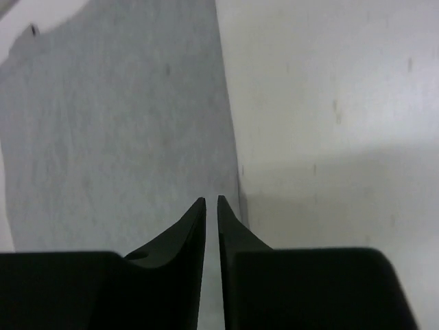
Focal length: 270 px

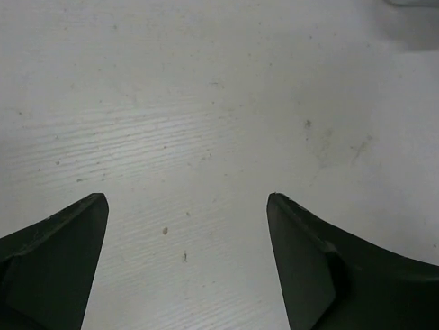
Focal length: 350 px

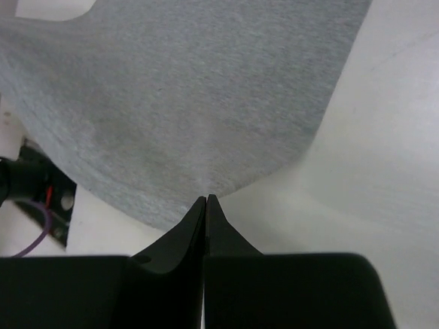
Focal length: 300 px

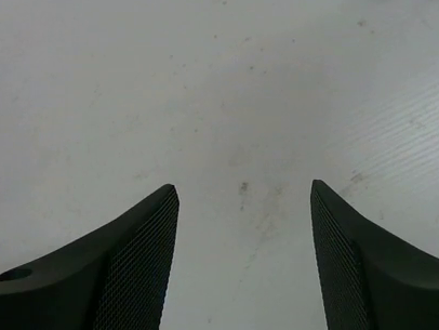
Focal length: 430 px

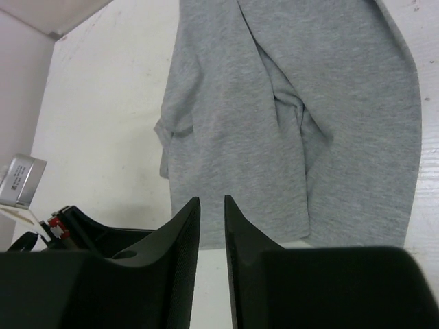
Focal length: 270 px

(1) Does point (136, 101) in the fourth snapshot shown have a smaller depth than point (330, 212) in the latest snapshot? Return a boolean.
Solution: False
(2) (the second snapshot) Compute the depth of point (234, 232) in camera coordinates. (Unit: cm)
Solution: About 32 cm.
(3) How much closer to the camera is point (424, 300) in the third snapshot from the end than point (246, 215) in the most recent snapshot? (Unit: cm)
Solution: 7 cm.
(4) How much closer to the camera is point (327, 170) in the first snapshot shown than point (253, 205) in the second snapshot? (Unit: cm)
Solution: 16 cm.
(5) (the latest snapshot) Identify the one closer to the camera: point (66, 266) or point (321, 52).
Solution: Point (66, 266).
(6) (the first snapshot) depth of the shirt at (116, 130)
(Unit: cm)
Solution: About 27 cm.
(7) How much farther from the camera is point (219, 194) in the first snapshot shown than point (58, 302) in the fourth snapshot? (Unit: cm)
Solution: 15 cm.
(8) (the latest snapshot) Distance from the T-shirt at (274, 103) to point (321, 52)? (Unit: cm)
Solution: About 7 cm.
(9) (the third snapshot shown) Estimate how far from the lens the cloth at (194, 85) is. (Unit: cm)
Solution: About 32 cm.
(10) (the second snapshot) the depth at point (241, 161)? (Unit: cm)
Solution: About 33 cm.
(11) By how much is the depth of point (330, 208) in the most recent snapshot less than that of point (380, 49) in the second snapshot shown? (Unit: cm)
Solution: 26 cm.
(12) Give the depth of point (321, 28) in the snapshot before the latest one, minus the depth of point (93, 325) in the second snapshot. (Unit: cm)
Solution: 11 cm.
